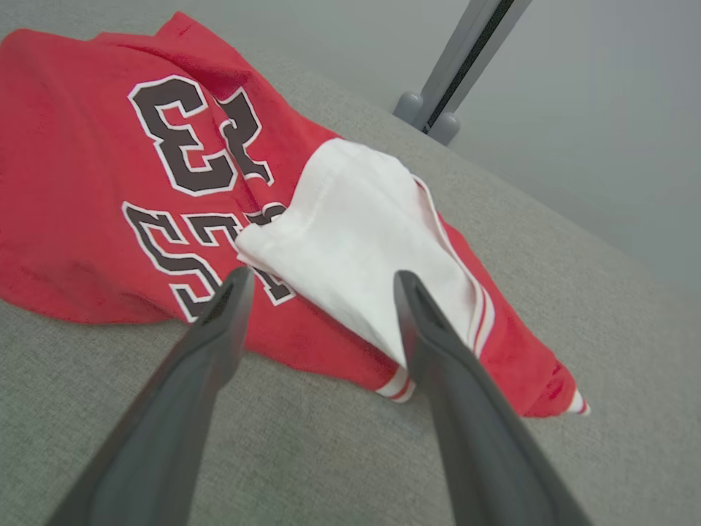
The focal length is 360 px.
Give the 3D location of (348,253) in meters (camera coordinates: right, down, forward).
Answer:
(-0.001, -0.005, 0.178)

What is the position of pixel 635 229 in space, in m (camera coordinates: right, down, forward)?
(0.445, -0.053, 0.570)

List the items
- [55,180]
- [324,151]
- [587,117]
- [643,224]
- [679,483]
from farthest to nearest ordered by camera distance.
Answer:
[643,224] > [587,117] > [679,483] > [324,151] > [55,180]

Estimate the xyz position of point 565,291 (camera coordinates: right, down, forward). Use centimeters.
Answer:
(16.4, 2.1, 27.9)

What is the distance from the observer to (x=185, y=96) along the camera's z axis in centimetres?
20.2

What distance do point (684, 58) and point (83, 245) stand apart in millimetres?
612

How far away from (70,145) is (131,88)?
2.20 inches

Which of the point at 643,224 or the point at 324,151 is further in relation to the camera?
the point at 643,224

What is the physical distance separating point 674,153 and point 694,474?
0.429 metres

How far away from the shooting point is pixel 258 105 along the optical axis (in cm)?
22.1

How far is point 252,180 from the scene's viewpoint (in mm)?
200

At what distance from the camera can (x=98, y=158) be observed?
0.154 m

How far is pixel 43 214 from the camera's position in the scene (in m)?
0.142

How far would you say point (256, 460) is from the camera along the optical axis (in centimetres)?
15.7

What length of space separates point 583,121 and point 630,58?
0.089m

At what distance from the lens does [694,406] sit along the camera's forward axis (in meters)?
0.265

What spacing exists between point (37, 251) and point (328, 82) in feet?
0.949

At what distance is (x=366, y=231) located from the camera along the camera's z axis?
18.2cm

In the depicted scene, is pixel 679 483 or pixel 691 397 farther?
pixel 691 397

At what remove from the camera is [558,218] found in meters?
0.355

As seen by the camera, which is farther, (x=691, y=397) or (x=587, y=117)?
(x=587, y=117)

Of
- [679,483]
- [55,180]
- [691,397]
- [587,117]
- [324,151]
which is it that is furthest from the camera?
[587,117]

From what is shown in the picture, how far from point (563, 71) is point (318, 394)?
1.727ft
